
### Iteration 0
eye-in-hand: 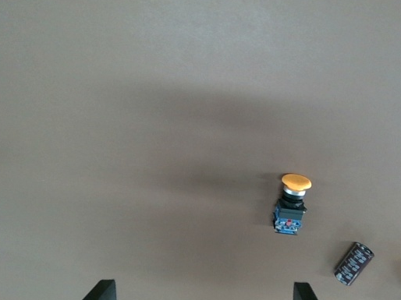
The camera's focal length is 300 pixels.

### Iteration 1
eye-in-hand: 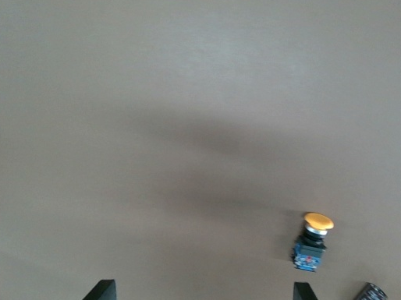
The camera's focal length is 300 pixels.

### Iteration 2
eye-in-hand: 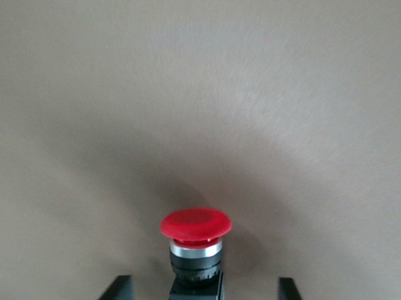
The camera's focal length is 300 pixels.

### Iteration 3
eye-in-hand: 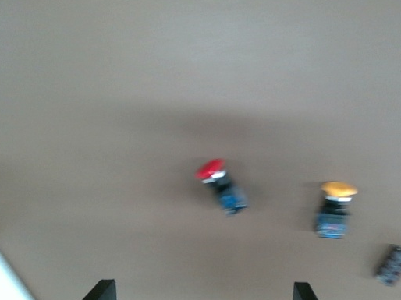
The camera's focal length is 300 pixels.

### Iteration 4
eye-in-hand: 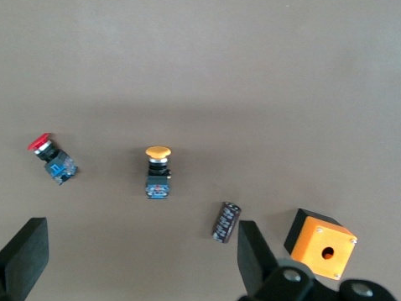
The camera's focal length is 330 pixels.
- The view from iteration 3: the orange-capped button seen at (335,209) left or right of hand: right
